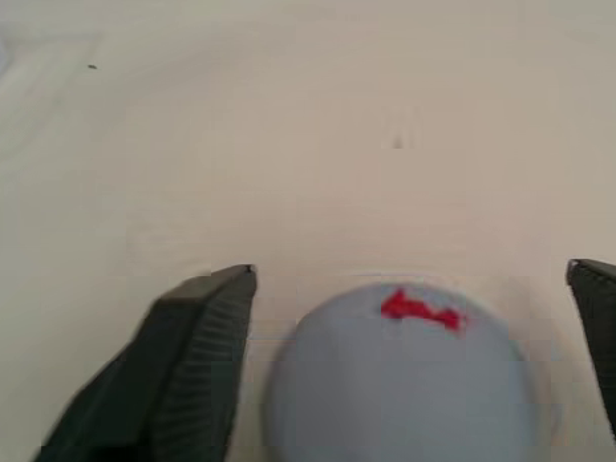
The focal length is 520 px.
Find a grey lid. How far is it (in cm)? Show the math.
Position in the image: (402, 414)
Opposite edges: (263, 431), (537, 403)
Apparent size = √((537 - 263)² + (431 - 403)²) = 275 px
Physical size ≈ 4.8 cm
Distance from the camera = focal length · physical size / apparent size = 520 · 4.8 / 275 = 9.1 cm
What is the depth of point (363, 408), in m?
0.085
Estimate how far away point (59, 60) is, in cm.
21.9
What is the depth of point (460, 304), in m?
0.102
